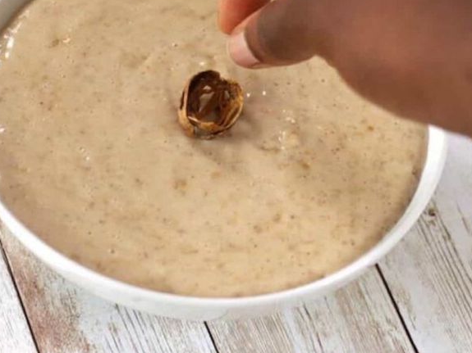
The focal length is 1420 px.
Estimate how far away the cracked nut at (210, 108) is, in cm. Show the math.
Edges: (210, 69), (210, 137)
Real size ≈ 2.4 cm
Size in pixels = 137 - 69 = 68 px
Distance = focal length × real size / size in pixels = 1420 × 2.4 / 68 = 50.1 cm
